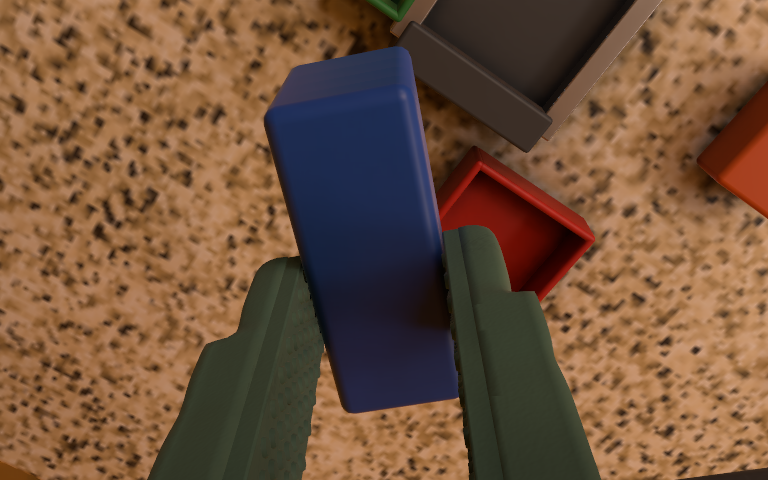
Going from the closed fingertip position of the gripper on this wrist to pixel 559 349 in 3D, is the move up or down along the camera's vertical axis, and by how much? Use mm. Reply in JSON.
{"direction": "down", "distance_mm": 54}

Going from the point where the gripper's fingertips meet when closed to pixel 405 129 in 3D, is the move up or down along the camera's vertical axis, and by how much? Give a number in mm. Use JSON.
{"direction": "up", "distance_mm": 29}

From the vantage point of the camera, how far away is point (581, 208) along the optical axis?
14.89 inches

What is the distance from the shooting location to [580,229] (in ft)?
1.167

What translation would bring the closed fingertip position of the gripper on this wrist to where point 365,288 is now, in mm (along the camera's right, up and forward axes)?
(-3, 0, -10)

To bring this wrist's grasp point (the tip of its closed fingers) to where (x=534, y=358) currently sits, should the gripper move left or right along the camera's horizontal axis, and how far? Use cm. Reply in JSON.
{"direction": "right", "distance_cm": 2.2}

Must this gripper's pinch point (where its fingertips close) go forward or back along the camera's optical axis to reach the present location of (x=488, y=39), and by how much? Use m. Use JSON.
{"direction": "forward", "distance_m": 0.174}

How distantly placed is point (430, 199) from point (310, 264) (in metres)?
0.027

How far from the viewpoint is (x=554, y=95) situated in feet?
1.094

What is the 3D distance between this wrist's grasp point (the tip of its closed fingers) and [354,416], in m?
0.305

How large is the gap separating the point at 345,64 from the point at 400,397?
0.235 ft

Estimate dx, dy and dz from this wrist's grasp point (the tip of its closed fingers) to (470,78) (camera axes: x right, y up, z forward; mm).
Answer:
(39, 81, 169)

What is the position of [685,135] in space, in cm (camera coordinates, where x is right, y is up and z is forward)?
(15.1, 5.2, 36.0)

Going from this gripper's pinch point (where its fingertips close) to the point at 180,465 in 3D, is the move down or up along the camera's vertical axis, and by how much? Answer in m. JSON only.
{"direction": "down", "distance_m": 0.021}

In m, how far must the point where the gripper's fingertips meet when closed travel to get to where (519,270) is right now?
0.248

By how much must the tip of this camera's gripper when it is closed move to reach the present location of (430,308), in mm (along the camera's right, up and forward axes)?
(10, -5, -8)

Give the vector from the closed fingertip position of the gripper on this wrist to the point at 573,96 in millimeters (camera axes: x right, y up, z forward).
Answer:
(87, 74, 175)

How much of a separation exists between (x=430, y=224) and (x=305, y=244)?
0.024 metres

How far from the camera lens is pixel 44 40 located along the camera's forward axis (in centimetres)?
34.5

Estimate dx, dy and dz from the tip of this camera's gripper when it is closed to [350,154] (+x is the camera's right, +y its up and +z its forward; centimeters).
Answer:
(-0.6, 2.5, -2.2)
